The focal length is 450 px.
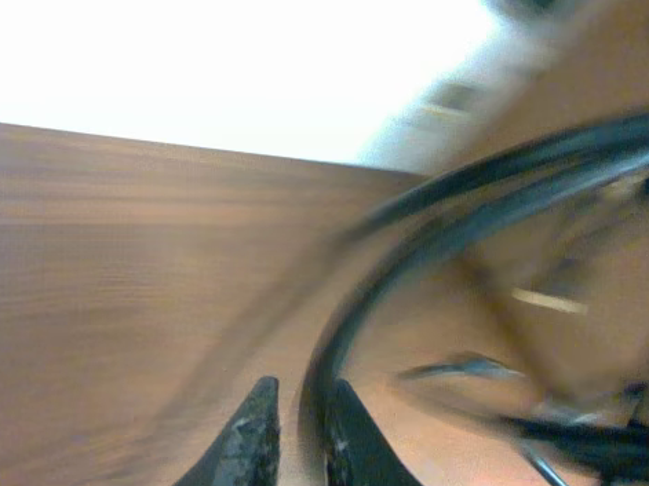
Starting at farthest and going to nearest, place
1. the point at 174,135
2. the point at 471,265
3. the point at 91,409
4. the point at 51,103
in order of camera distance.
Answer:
1. the point at 471,265
2. the point at 174,135
3. the point at 51,103
4. the point at 91,409

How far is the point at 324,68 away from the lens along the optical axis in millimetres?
674

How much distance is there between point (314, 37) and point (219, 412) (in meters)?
0.495

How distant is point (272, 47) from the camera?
23.50 inches

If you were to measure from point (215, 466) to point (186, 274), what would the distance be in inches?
19.91

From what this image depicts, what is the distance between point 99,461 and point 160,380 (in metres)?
0.091

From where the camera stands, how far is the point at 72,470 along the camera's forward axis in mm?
361

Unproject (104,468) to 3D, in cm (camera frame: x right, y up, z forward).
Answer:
(-18.9, -19.4, 37.5)

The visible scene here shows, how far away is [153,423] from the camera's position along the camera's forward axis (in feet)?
1.377

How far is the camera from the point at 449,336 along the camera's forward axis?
80.1 centimetres

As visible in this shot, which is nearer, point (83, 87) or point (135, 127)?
point (83, 87)

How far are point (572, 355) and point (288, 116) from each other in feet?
2.310

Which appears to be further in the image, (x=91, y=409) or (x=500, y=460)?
(x=500, y=460)

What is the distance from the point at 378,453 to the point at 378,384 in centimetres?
59.3

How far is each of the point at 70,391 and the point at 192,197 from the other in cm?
30.4

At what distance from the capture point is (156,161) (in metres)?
0.619

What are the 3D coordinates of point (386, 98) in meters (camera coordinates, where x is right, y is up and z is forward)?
(0.111, 0.261, 0.809)

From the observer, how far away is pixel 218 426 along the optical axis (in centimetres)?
45.6

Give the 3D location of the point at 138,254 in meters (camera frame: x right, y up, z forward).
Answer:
(-0.218, -0.013, 0.516)

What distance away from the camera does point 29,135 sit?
1.704ft

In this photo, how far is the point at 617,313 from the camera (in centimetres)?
82.0

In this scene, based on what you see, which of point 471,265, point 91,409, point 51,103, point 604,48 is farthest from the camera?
point 471,265

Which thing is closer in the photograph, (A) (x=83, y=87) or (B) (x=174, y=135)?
(A) (x=83, y=87)
